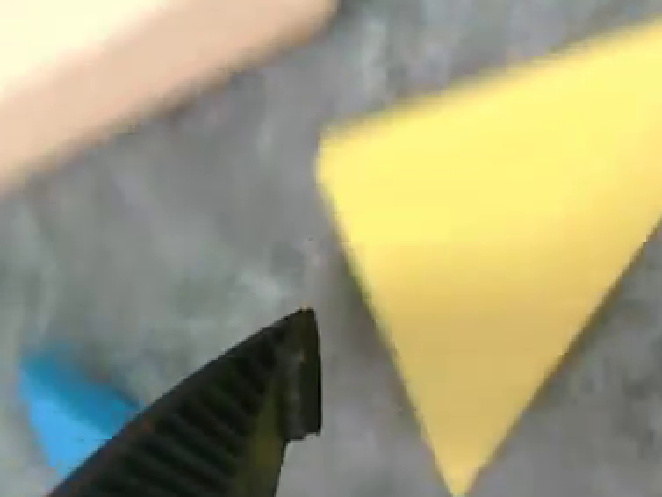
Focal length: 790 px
farther target (the spot at pixel (x=322, y=322), the spot at pixel (x=150, y=439)): spot at pixel (x=322, y=322)
3D distance between the spot at pixel (x=527, y=48) and the spot at pixel (x=499, y=239) (inches): 1
measured distance the spot at pixel (x=88, y=295) to the spot at pixel (x=320, y=466) (inches): 2
greater camera distance (the spot at pixel (x=21, y=425), the spot at pixel (x=527, y=48)): spot at pixel (x=21, y=425)
